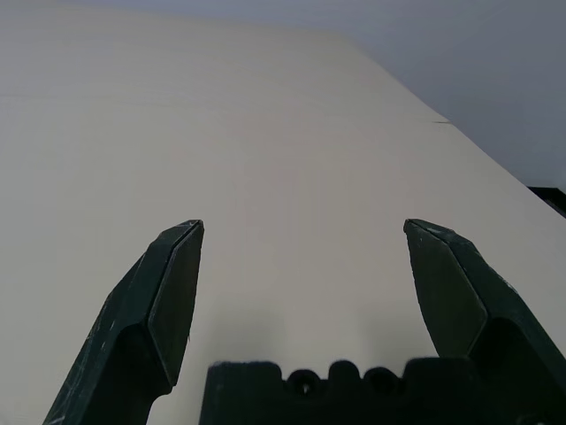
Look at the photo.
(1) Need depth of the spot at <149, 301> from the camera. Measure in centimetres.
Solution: 7.7
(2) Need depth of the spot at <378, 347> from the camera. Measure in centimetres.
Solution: 17.6
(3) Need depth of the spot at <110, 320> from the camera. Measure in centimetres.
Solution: 7.3
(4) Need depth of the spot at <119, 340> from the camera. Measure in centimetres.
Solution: 7.0
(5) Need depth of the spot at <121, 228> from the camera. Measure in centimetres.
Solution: 22.3
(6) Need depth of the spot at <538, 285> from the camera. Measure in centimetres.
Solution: 23.4
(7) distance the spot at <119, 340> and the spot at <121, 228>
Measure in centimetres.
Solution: 16.7
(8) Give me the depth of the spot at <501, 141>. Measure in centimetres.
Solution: 96.0
